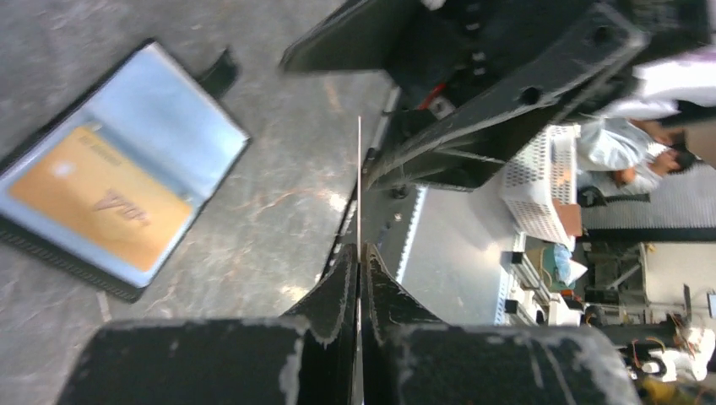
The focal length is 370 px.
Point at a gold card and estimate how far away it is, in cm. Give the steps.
Location: (85, 186)
Opposite edges: (77, 232), (130, 160)
Span in pixels = √((130 - 77)² + (232 - 160)²) = 89 px
Physical span ≈ 5.3 cm
Depth = focal length · physical span / span in pixels = 370 · 5.3 / 89 = 22.0 cm
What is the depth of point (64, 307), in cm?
21.4
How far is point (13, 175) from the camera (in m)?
0.194
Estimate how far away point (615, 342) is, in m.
0.928
